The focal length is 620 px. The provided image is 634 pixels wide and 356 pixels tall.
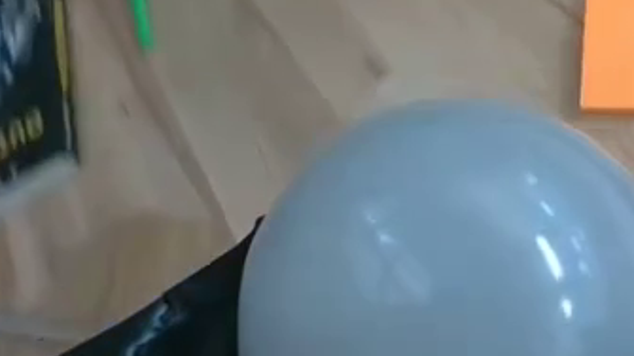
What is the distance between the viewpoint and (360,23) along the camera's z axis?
14.66 inches

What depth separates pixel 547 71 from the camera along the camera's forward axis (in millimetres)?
303

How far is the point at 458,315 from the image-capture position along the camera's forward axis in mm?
64

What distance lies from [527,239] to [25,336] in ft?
1.33

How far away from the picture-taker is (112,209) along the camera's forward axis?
0.41 m

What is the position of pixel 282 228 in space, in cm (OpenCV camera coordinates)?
(-0.4, 0.6, 7.7)

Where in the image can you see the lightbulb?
(470,292)

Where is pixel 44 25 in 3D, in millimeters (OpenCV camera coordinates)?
(-211, -120, 498)

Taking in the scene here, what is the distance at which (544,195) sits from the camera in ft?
0.22

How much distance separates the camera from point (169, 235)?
382 mm

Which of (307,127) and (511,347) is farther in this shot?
(307,127)

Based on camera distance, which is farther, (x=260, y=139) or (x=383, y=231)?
(x=260, y=139)

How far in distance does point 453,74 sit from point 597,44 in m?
0.08

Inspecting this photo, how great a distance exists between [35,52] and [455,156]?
1.595 ft

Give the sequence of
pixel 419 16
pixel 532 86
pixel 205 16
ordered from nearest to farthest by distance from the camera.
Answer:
1. pixel 532 86
2. pixel 419 16
3. pixel 205 16

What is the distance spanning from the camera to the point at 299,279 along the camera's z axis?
0.07 meters

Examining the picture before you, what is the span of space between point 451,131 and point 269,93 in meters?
0.32

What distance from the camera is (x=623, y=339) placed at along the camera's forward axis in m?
0.06
